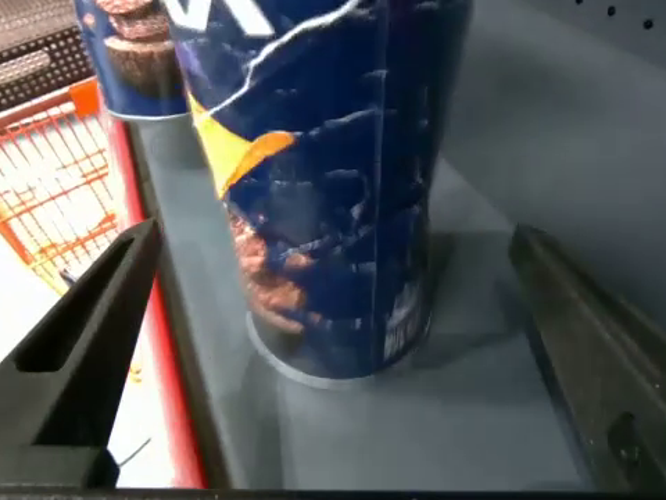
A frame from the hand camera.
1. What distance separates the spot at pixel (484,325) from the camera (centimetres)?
Maybe 18 cm.
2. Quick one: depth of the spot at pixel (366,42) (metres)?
0.08 m.
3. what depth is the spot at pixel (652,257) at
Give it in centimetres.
I'd say 19 cm.
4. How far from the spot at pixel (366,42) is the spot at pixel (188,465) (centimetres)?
Estimated: 14 cm.
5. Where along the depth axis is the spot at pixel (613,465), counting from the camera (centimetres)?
Looks like 9 cm.
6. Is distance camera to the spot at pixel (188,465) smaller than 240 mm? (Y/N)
Y
